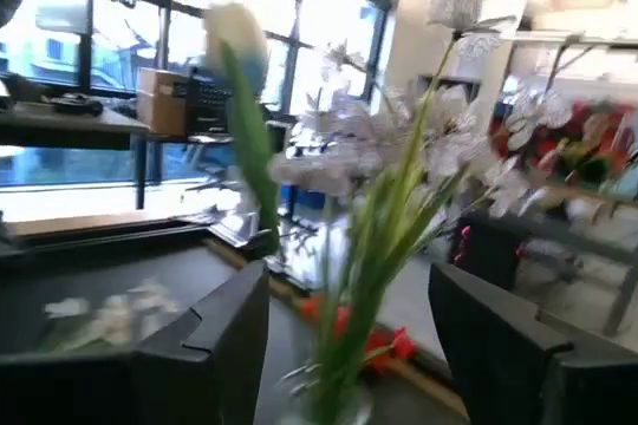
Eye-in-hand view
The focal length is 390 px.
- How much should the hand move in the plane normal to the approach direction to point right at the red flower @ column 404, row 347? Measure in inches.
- Right by 3.1 inches, down by 9.7 inches
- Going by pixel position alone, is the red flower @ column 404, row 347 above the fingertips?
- No
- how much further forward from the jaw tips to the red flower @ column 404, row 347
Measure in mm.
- About 265 millimetres
